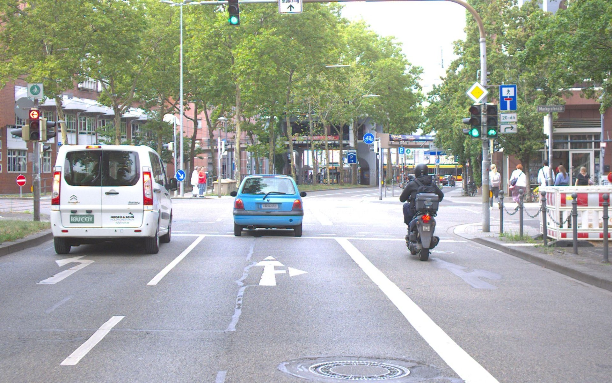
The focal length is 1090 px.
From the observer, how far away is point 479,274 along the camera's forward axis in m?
16.3

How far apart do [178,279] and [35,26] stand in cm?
5845

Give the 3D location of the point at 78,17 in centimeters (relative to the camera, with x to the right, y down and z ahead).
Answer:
(-1405, -1050, 6807)

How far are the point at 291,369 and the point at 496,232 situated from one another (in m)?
18.7

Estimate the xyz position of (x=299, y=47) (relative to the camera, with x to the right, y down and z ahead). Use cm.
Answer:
(-25, -858, 6717)

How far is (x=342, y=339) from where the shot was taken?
996cm

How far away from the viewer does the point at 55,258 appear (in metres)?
18.4

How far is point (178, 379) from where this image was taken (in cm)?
813

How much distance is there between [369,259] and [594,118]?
4525cm

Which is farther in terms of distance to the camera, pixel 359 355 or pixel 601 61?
pixel 601 61

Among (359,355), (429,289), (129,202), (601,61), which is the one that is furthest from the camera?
(601,61)

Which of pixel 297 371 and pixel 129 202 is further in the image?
pixel 129 202

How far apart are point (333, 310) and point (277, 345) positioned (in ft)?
8.06

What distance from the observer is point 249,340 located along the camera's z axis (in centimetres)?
990

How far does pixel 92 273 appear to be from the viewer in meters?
15.8

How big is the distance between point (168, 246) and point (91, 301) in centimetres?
692

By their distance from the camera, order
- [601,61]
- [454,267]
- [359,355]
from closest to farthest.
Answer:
[359,355]
[454,267]
[601,61]

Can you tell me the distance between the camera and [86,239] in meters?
19.4

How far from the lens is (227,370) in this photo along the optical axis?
27.6 feet

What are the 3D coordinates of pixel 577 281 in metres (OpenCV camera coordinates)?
(3.96, 1.35, 15.81)

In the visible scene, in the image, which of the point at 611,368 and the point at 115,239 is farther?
the point at 115,239

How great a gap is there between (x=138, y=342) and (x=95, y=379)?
1764 mm

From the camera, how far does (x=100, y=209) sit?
18.8m
